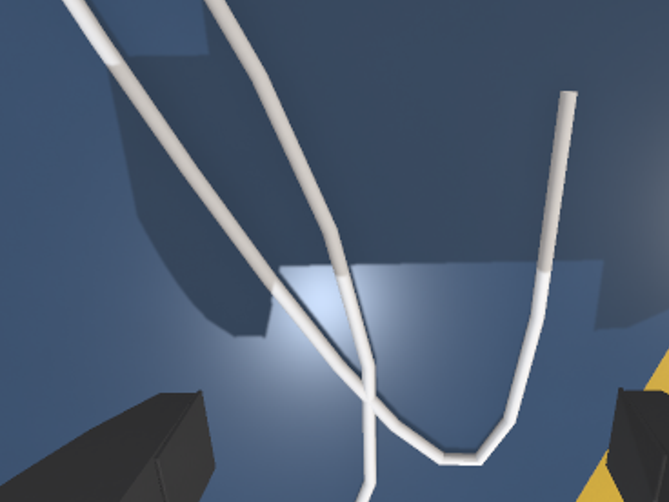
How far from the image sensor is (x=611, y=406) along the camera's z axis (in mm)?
124

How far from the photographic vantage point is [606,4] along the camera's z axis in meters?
0.097

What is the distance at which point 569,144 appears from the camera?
0.106 meters

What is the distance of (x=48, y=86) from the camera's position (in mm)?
116

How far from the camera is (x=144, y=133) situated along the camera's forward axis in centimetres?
11.7

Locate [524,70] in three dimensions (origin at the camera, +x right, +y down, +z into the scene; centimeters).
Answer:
(3.8, -3.5, 10.3)

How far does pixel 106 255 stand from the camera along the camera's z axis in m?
0.127

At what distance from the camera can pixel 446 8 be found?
10.2 centimetres

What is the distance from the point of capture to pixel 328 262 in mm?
121

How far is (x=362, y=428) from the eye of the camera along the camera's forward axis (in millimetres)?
134
